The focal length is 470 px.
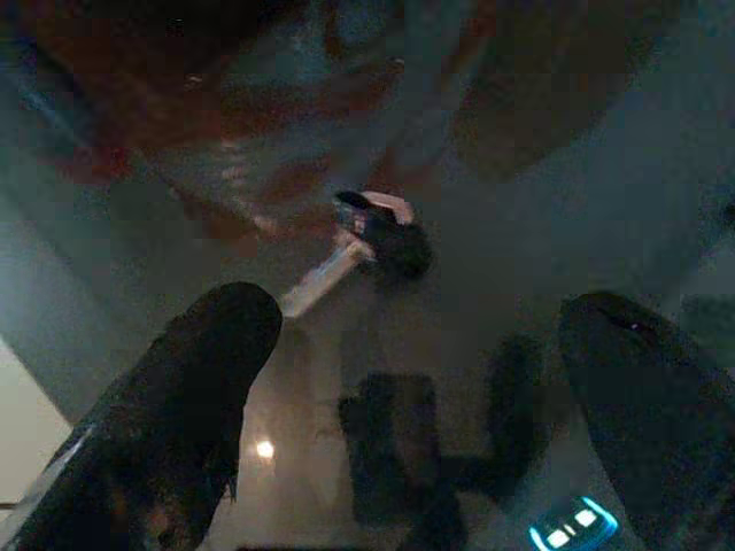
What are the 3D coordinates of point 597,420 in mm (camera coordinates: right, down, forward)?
(41, 26, 84)

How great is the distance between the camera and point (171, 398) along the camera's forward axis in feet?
0.212

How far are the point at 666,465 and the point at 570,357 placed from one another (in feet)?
0.100

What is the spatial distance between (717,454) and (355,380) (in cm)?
9.8

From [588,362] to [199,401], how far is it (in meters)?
0.069

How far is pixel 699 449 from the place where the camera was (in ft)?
0.205

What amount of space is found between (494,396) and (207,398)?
9.5cm

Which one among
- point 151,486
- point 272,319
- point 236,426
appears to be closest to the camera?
point 151,486

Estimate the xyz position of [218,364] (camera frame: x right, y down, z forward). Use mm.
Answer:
(-25, 14, 76)

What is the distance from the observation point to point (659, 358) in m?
0.074

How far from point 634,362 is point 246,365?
0.220 ft

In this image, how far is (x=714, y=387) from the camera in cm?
6.6

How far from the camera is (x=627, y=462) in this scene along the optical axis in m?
0.075

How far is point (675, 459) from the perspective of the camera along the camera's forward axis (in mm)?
66

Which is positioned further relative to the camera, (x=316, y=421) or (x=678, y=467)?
(x=316, y=421)

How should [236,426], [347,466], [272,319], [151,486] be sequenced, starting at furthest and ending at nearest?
[347,466] → [272,319] → [236,426] → [151,486]

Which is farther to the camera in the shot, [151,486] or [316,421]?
[316,421]

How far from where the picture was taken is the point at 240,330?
0.087 m

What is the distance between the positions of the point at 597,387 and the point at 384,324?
73mm

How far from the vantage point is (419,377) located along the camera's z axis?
0.145 metres

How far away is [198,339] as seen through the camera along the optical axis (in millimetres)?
75

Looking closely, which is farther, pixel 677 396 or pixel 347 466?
pixel 347 466

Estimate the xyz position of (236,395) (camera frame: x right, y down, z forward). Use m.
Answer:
(-0.023, 0.020, 0.081)
